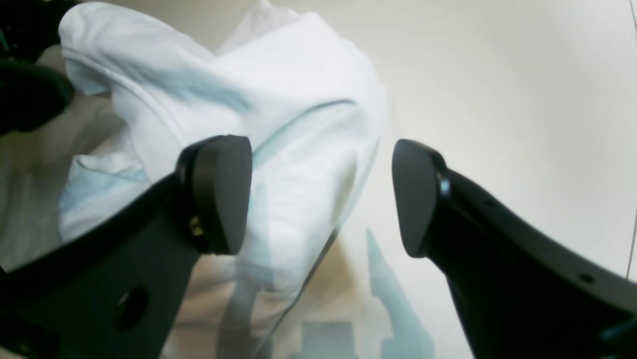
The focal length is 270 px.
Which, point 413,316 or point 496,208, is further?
point 413,316

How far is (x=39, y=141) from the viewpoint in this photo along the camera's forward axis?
310 mm

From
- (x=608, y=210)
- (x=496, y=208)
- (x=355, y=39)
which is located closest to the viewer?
(x=496, y=208)

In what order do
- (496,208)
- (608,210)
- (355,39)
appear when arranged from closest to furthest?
(496,208) < (608,210) < (355,39)

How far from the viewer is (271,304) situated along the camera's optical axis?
198 millimetres

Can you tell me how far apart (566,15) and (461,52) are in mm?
88

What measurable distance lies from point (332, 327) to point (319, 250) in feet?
0.178

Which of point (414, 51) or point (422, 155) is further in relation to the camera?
point (414, 51)

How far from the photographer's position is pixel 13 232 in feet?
0.940

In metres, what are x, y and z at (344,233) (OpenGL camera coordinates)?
(0.019, -0.040, -0.208)

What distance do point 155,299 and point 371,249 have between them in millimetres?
159

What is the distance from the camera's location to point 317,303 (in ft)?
0.654

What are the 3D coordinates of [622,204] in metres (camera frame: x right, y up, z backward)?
(0.200, -0.016, -0.177)

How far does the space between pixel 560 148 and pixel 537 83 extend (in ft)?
0.180

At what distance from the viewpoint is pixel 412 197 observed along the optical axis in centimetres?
8.9

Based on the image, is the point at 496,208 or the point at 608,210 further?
the point at 608,210

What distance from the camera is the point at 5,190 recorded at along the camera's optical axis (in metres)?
0.305

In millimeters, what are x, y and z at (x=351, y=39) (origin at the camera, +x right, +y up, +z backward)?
(31, 132, -258)

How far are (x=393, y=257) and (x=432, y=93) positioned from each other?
136 mm

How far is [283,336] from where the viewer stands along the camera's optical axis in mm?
198

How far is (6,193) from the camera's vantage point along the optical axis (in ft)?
0.996

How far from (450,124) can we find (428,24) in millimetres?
101

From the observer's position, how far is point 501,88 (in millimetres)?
215
